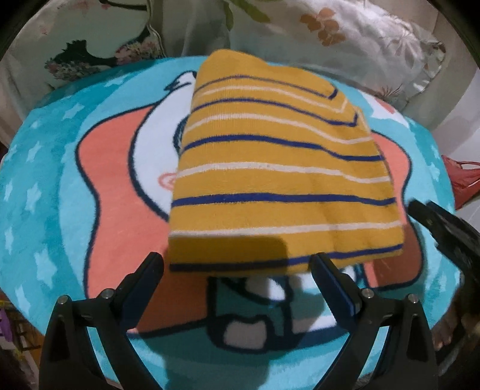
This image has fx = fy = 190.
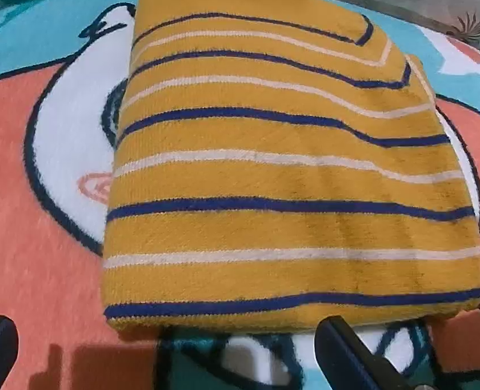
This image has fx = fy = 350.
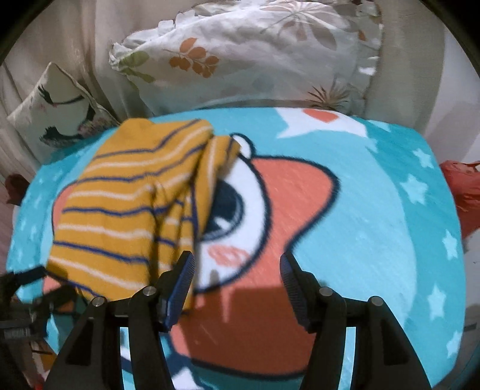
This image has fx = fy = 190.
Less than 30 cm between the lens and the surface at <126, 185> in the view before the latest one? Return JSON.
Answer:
{"answer": true}
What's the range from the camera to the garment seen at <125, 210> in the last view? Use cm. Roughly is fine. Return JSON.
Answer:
{"answer_cm": 15}
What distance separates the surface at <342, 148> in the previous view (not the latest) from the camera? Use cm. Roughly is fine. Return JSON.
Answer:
{"answer_cm": 16}
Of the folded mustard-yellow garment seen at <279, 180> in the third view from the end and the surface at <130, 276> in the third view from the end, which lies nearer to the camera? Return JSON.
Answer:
{"answer": "surface at <130, 276> in the third view from the end"}
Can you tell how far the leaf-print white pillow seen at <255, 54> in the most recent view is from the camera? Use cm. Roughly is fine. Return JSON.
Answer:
{"answer_cm": 20}
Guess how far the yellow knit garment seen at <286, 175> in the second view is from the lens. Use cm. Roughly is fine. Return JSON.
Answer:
{"answer_cm": 15}
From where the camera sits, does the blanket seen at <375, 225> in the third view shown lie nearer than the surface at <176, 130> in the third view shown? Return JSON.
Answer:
{"answer": true}
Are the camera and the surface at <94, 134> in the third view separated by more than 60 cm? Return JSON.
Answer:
{"answer": false}
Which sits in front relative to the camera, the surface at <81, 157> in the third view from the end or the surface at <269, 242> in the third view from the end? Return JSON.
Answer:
{"answer": "surface at <269, 242> in the third view from the end"}
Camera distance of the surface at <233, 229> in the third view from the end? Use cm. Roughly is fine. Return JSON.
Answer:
{"answer_cm": 11}
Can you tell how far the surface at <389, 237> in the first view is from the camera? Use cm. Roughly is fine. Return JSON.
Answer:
{"answer_cm": 11}
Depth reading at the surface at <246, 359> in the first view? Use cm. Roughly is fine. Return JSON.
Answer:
{"answer_cm": 12}
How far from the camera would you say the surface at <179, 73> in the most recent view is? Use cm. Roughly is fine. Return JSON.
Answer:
{"answer_cm": 24}
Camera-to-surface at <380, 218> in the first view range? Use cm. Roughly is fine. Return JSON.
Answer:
{"answer_cm": 12}
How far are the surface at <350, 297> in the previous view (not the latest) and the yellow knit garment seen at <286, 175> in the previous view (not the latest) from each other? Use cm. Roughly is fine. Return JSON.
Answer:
{"answer_cm": 6}
